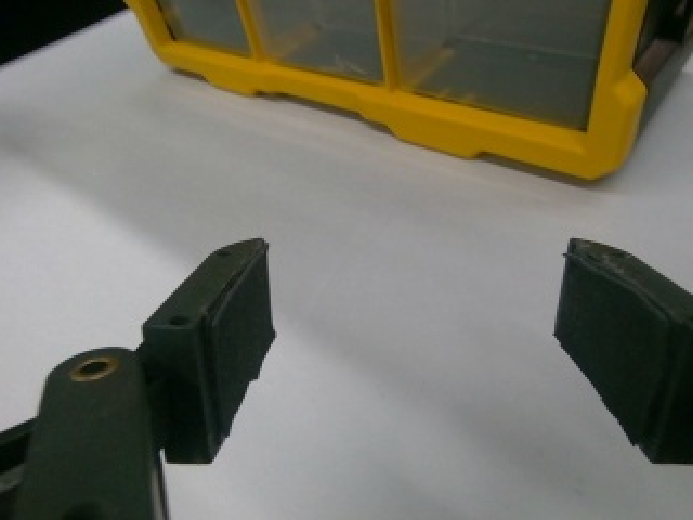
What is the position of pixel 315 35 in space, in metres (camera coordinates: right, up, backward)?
(-0.019, 0.142, -0.298)

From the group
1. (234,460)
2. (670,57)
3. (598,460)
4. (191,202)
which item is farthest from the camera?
(191,202)

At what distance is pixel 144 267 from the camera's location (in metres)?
0.252

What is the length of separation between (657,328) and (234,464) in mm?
145

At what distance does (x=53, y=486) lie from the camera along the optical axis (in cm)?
5.1

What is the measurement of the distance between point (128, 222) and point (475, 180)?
0.199m

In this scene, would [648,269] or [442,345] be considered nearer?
[648,269]

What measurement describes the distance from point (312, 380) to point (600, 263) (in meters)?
0.125

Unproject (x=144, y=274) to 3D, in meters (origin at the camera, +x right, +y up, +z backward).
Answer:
(-0.103, -0.007, -0.248)

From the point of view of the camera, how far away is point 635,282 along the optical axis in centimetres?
7.9

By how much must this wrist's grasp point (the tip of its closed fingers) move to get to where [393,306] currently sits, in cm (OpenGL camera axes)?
(0.4, -1.4, -9.1)

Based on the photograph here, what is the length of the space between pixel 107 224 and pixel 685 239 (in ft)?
0.985

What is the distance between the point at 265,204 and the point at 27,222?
0.153 metres

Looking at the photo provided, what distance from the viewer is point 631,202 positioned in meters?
0.214

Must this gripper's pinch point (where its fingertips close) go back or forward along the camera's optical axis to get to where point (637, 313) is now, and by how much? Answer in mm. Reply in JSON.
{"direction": "back", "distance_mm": 37}

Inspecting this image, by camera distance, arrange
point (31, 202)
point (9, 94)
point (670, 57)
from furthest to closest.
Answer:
point (9, 94)
point (31, 202)
point (670, 57)

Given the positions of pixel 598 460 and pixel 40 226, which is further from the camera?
pixel 40 226

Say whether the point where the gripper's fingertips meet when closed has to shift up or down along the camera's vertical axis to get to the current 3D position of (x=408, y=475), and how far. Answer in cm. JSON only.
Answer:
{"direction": "down", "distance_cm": 6.4}

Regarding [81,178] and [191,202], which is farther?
[81,178]

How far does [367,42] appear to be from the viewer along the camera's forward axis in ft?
0.894

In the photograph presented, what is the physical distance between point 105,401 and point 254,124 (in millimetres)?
300

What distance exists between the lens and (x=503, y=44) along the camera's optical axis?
0.218m

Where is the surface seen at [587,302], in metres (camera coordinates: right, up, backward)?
(0.047, -0.008, -0.089)

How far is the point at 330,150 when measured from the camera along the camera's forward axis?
0.973 feet

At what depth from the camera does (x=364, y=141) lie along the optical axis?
29.5cm

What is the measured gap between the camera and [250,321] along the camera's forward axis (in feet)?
0.296

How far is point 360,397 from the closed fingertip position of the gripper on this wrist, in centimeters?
8.0
